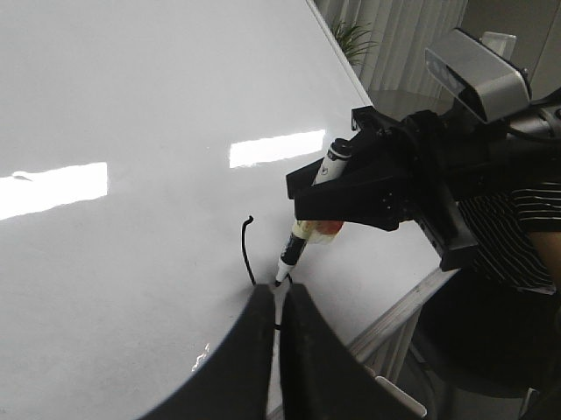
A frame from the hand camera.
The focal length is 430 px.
How far is the marker at <293, 250> from me, looking through this camera?
approximately 345 mm
For this image, determine the depth of the striped shirt at <516, 237>.
approximately 930 mm
What's the depth to point <374, 241>?
approximately 482 mm
Measure the straight-line distance from point <202, 293> to the marker at <293, 250>.
approximately 82 mm
Measure the striped shirt at <516, 237> to point <382, 389>, straight line.
approximately 992 mm
distance from camera to point <202, 293>?
approximately 301 mm
What's the depth to point <247, 98>?
approximately 439 mm
